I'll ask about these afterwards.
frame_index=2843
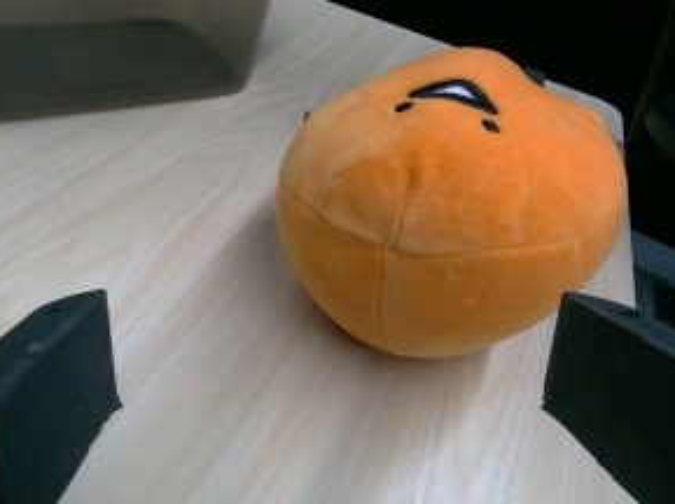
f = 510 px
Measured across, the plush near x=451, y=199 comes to 119 millimeters.
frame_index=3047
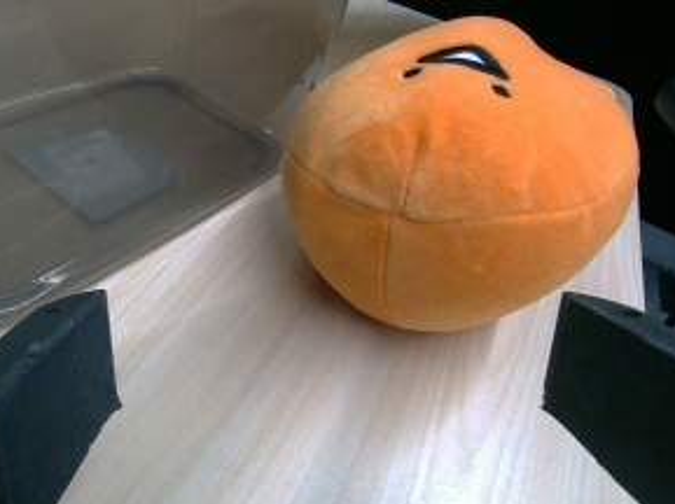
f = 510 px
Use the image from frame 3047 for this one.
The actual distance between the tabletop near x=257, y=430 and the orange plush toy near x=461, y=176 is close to 105 millimeters.
